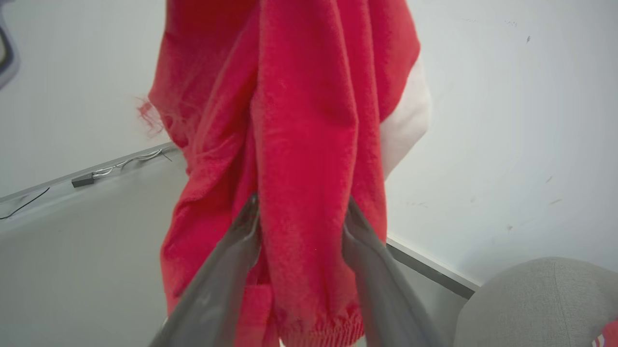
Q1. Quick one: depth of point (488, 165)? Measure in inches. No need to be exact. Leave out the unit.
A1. 19

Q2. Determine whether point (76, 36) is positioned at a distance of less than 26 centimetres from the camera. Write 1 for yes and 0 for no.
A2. 0

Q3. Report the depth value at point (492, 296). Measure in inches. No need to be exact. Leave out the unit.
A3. 16

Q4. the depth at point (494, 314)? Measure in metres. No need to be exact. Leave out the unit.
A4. 0.36

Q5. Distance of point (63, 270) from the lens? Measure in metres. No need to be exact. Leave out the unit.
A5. 0.55

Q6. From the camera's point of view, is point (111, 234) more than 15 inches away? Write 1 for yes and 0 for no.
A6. 1

